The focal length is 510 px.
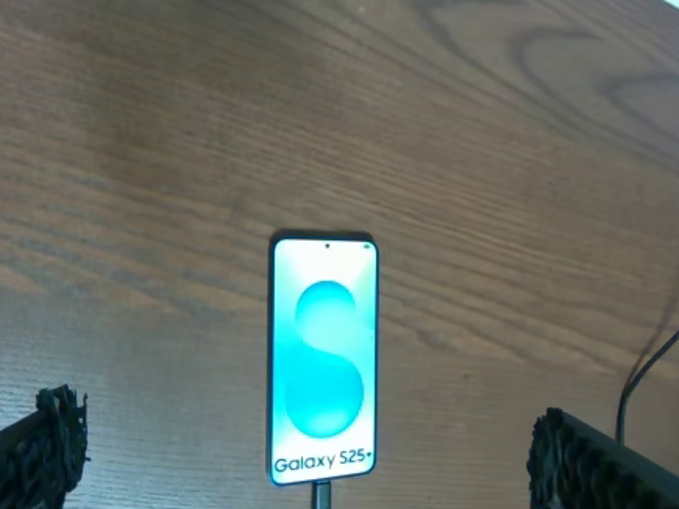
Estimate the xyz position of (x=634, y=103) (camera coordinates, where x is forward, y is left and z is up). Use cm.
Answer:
(47.7, -26.7, 13.7)

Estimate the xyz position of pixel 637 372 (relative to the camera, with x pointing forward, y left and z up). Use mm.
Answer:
(467, -266, -106)

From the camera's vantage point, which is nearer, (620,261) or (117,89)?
(117,89)

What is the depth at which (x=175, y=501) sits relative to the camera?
0.969 ft

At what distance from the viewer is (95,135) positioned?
283mm

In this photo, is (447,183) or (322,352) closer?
(322,352)

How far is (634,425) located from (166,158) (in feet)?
1.48

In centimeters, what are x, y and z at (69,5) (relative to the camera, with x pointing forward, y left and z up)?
(27.9, 15.4, 14.2)

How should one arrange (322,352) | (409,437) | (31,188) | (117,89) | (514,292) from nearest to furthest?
(31,188), (117,89), (322,352), (409,437), (514,292)

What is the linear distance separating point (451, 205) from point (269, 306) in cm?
16.0

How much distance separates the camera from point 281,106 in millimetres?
332

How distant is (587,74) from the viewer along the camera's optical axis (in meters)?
0.45

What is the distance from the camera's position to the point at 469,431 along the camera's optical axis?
0.39m

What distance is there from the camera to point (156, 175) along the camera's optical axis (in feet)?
0.97

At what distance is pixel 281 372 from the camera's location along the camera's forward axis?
31.8 cm

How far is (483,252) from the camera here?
0.40 metres

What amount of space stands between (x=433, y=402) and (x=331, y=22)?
10.94 inches

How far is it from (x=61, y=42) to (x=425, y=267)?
27.3 centimetres

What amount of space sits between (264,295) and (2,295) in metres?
0.15

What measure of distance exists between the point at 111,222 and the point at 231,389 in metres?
0.12

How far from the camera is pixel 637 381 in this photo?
46.4cm

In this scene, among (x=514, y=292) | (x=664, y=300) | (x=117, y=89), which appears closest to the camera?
(x=117, y=89)

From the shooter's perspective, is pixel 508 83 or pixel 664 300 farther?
pixel 664 300
